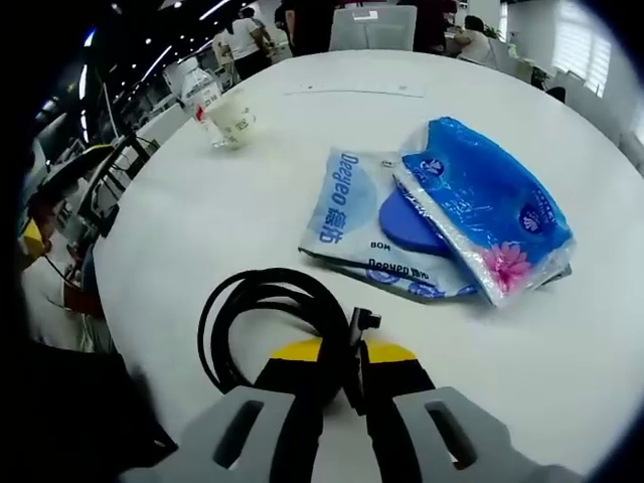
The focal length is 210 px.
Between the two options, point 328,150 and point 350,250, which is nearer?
point 350,250

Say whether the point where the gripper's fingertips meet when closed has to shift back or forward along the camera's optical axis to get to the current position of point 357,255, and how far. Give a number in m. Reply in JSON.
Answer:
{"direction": "forward", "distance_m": 0.028}

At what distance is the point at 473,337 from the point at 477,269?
0.051 meters

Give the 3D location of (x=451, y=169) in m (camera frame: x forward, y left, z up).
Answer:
(0.143, -0.087, 0.060)

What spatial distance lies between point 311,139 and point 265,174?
0.081 m

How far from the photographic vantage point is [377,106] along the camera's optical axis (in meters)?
0.291

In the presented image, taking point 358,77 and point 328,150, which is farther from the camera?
point 358,77

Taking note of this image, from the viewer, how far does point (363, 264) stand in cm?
15.3

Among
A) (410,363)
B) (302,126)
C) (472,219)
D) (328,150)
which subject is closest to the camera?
(410,363)

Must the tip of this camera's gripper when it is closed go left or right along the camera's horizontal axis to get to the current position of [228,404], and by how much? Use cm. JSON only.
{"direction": "left", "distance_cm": 4.9}

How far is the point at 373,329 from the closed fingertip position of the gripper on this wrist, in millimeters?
16

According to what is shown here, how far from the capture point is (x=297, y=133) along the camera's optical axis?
0.278 meters

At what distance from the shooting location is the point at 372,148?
0.232 metres

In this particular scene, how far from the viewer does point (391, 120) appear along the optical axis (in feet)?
0.857

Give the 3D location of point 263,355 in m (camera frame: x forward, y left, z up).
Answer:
(0.139, 0.058, -0.083)

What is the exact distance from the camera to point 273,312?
155 mm

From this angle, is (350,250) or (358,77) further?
(358,77)

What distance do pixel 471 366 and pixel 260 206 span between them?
0.789ft

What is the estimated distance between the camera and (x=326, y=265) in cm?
16.8

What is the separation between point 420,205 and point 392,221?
0.081 ft

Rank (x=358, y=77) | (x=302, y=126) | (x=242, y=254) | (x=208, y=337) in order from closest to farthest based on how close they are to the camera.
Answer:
(x=208, y=337) → (x=242, y=254) → (x=302, y=126) → (x=358, y=77)

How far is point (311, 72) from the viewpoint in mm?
477

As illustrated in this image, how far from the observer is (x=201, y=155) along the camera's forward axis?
1.043 feet

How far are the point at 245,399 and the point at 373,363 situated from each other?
0.056 metres

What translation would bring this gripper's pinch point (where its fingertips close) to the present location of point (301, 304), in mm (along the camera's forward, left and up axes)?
(15, 38, 15)

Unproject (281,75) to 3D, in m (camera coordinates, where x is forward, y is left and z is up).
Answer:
(0.527, 0.195, 0.569)
